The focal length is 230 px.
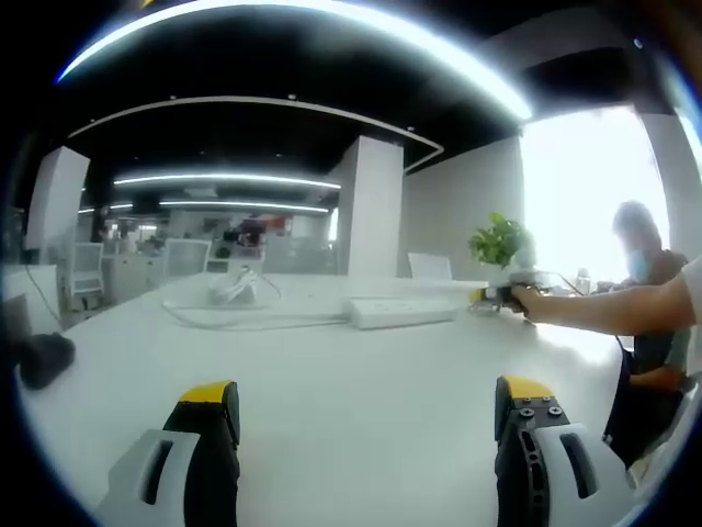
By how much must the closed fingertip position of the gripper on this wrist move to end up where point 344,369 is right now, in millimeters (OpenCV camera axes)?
(-12, 46, 99)

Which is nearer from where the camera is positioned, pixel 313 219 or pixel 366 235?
pixel 366 235

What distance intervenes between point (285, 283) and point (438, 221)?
243.8cm

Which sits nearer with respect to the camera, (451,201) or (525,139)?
(525,139)

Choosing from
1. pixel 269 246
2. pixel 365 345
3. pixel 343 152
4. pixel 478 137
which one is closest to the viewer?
pixel 365 345

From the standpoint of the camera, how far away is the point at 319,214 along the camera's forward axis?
4.229m

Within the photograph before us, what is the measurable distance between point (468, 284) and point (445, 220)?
5.713 feet

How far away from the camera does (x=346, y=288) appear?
738mm

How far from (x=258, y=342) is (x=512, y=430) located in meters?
0.278

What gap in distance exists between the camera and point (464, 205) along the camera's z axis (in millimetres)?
2349

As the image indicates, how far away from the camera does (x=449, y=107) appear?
184.6 centimetres

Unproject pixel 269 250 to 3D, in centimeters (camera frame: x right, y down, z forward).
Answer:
(-53.1, -13.8, 130.0)

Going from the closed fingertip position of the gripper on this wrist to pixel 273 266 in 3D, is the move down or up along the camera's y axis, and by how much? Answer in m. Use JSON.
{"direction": "up", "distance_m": 0.098}

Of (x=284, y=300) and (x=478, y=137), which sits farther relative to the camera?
(x=478, y=137)

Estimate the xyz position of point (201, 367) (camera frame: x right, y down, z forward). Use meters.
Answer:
(-0.155, 0.091, 0.177)

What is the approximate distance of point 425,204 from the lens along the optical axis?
9.697ft

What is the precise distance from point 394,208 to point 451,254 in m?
0.967

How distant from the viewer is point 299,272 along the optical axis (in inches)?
52.55

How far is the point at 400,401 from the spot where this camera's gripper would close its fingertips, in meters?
0.080

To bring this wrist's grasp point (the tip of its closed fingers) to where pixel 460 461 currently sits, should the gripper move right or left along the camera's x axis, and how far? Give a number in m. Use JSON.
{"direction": "right", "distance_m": 0.064}

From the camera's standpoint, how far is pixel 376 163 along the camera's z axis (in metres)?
2.777

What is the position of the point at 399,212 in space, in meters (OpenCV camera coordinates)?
(0.539, -0.820, 2.986)

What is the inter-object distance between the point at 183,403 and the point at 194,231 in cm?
450.0

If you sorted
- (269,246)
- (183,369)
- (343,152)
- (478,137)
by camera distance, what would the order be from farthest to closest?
(343,152), (478,137), (269,246), (183,369)

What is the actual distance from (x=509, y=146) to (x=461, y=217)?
39.82 inches

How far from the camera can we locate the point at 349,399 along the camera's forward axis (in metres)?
0.171

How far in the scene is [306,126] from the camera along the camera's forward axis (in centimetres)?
257.3
